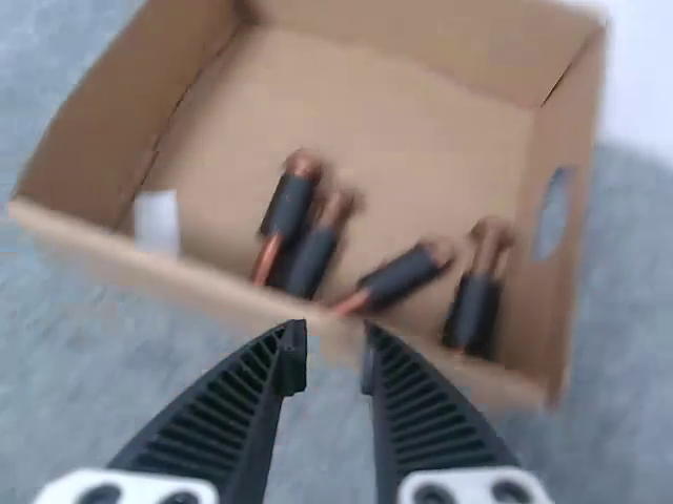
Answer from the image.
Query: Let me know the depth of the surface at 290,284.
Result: 0.209m
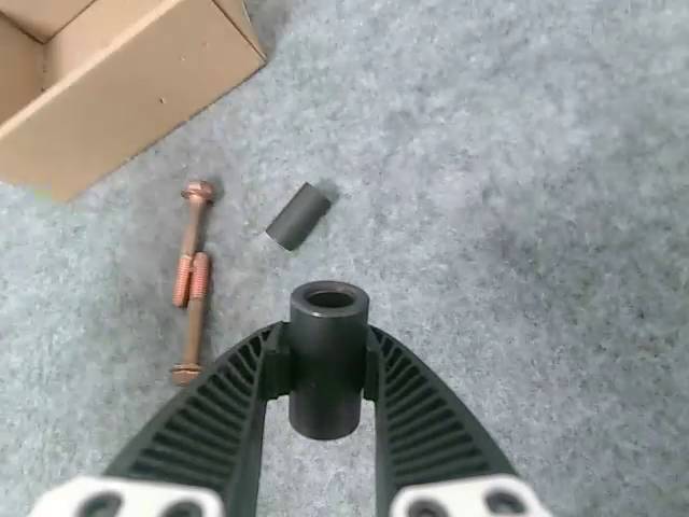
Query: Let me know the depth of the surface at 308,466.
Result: 0.223m
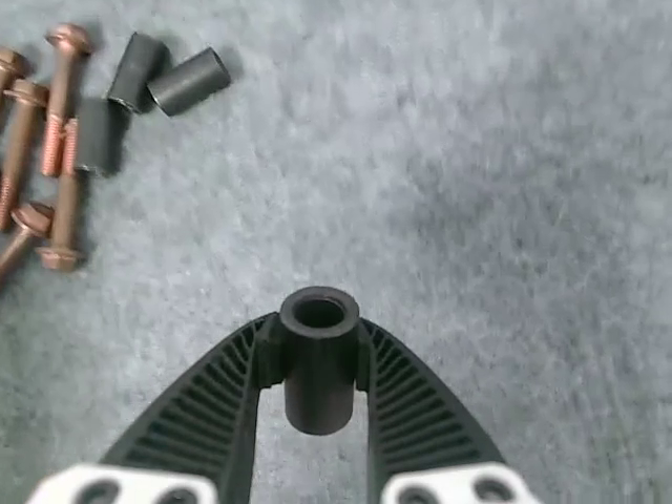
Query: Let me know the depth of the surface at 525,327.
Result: 0.199m
